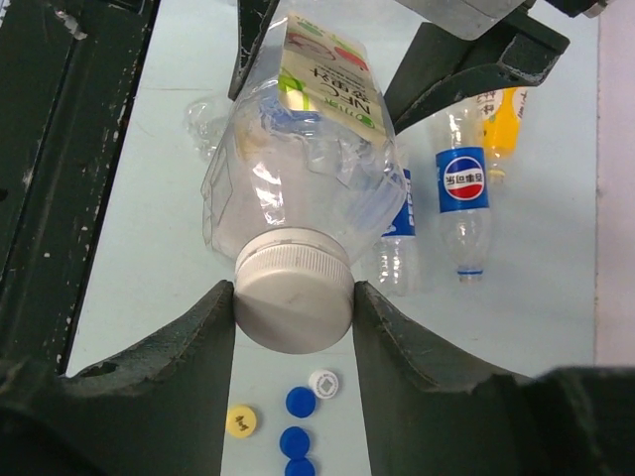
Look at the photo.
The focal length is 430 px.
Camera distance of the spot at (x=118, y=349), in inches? Estimated at 15 in.
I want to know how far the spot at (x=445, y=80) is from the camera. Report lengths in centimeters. I'd estimate 19 cm.
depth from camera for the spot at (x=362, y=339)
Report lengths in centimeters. 12 cm or so.
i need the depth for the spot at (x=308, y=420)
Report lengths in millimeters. The depth is 453 mm.
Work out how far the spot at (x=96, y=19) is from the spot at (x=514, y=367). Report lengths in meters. It comes to 0.65 m.
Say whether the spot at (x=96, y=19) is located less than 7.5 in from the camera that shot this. no
